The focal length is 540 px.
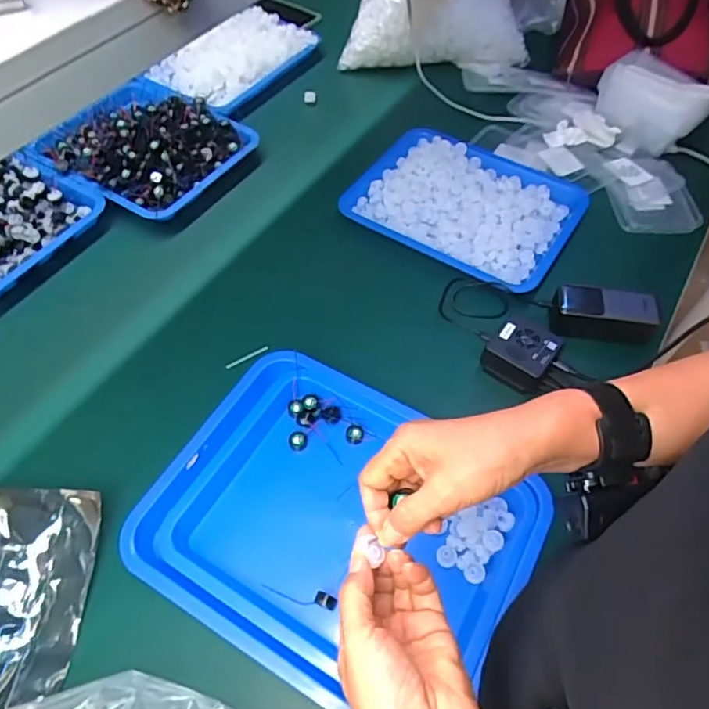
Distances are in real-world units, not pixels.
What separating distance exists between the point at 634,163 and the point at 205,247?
72.4 cm

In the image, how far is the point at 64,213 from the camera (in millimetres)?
820

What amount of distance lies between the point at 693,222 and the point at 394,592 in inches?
30.22

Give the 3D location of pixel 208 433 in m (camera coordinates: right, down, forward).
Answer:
(-0.168, 0.091, 0.626)

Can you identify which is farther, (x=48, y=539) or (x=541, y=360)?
(x=541, y=360)

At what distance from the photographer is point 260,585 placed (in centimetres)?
54.4

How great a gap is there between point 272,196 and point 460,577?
2.196 ft

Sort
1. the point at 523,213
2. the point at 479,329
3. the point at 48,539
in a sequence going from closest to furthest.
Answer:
the point at 48,539 → the point at 479,329 → the point at 523,213

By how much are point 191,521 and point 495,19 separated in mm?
958

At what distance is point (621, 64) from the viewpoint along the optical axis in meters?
0.837

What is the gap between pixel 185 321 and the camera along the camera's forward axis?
76.6 cm

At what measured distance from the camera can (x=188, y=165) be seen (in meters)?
0.845

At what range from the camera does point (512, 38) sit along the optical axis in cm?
98.9

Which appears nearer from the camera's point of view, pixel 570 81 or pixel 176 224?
pixel 176 224

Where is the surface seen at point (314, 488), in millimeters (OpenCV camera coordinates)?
(-44, 151, 609)

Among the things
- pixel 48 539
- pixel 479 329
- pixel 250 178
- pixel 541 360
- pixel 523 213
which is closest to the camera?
pixel 48 539

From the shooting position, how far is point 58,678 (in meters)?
0.497

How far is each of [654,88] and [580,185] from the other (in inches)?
7.05

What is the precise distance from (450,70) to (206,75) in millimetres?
442

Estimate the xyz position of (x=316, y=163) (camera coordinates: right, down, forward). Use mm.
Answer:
(-67, -338, 955)

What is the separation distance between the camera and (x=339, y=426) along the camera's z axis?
0.643 metres

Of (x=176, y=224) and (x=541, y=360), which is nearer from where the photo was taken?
(x=541, y=360)

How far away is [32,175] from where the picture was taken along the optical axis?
0.837m
